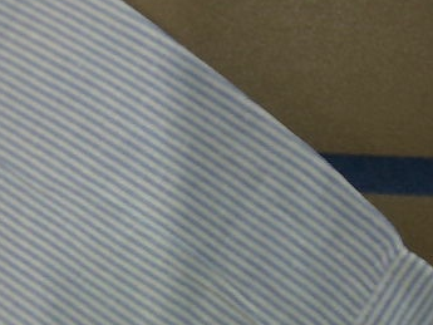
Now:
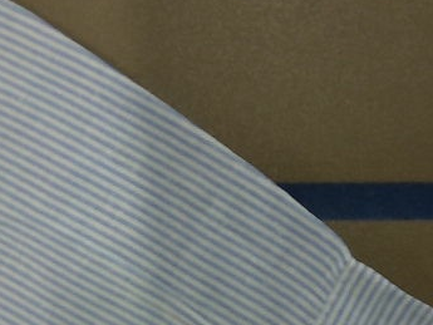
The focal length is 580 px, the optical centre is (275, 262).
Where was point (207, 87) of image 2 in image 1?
[274, 54]
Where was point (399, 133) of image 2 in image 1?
out of view
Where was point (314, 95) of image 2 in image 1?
[382, 67]
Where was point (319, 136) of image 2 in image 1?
[385, 108]
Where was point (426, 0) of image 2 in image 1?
out of view
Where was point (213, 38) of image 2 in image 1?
[283, 5]
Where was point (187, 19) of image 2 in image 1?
out of view
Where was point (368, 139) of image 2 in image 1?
out of view
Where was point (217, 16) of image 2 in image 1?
out of view
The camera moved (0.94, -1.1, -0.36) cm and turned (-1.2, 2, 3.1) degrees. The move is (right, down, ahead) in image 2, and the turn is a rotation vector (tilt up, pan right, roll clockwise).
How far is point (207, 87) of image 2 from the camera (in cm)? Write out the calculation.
Match in image 1: (274, 54)
Lens distortion: small
Corrected for the turn = (274, 54) rotated by (1.2, -2, -3.1) degrees = (242, 41)
Parallax in y = 41 − 87 = -46 px
Pixels from centre = 41 − 262 = -221 px
Depth = (focal length × move down − pixels from centre × move ahead) / parallax = (580 × (-1.1) − (-221) × (-0.36)) / (-46) = (-638 − 79.56) / (-46) = -717.56 / (-46) = 15.6 cm
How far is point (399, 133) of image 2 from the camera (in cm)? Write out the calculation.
Match in image 1: out of view, so can't triangulate
Estimated depth ≈ 15.5 cm
